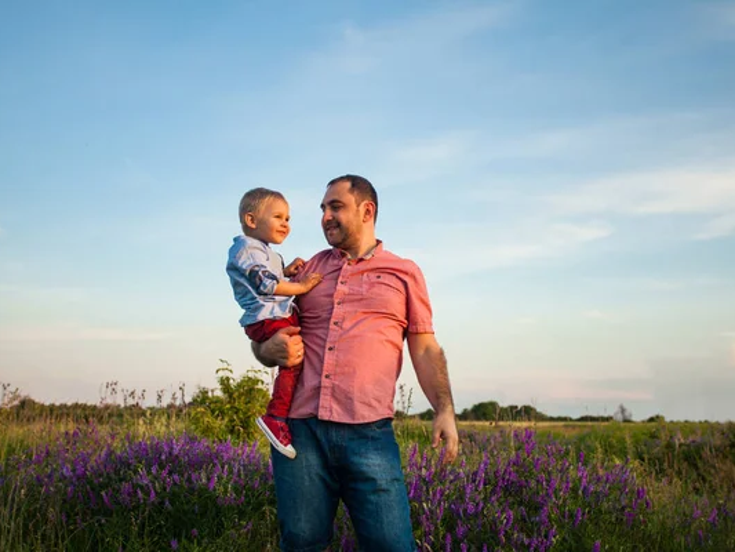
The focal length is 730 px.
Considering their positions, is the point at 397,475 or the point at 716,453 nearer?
the point at 397,475

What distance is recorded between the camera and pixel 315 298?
3673mm

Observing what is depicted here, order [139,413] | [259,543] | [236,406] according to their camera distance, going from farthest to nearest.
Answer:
[139,413]
[236,406]
[259,543]

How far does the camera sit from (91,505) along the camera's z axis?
5.24 m

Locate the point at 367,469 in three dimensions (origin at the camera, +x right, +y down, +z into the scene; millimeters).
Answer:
(0, 866, 3279)

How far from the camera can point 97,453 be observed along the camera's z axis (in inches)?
276

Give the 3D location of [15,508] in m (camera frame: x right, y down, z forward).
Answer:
(-2.42, 1.60, 5.03)

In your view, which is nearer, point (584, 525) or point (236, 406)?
point (584, 525)

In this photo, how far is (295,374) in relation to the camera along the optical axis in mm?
3517

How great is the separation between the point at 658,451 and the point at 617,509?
250 inches

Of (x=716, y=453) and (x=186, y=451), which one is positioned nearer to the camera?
(x=186, y=451)

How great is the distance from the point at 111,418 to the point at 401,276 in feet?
30.3

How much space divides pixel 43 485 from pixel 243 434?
162 inches

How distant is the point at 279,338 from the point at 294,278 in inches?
18.8

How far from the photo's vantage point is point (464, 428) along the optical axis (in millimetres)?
11684

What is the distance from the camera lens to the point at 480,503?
4.72m

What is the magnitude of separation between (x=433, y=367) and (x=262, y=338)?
0.85 metres

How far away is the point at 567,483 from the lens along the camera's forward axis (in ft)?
18.1

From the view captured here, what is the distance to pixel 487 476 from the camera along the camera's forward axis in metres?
5.85

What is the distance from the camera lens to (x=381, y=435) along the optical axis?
133 inches

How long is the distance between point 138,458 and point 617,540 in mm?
3756

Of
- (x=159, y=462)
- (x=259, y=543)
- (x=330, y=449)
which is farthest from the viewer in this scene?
(x=159, y=462)

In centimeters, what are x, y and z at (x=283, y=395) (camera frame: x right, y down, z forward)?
(-40, 56, 347)
